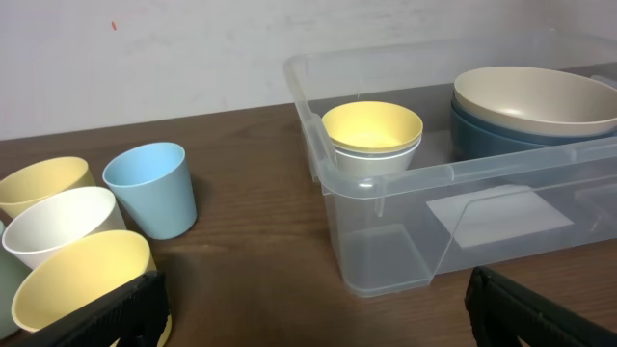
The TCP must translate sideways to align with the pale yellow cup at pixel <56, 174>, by 26 cm left.
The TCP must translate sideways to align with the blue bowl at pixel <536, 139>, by 22 cm right.
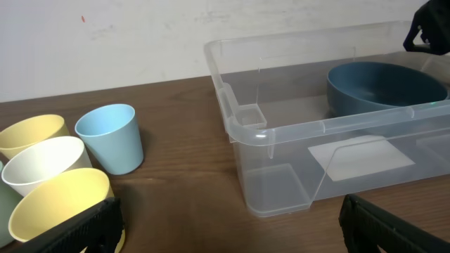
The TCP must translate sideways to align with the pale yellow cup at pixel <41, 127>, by 26 cm left.
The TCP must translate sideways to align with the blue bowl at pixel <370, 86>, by 27 cm right.
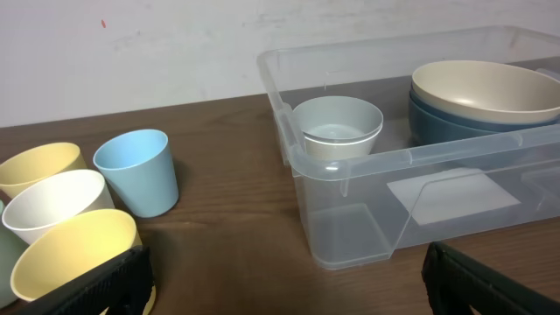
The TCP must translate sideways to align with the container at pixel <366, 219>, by 7 cm right.
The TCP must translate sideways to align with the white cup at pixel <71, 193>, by 21 cm left.
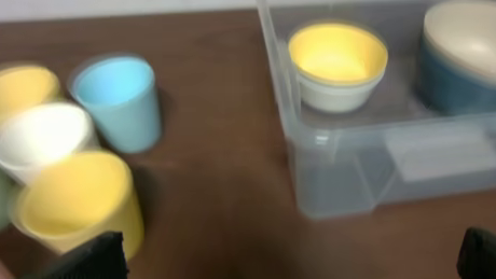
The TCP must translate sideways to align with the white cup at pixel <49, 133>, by 22 cm left.
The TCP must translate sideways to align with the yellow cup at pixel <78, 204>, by 18 cm left.
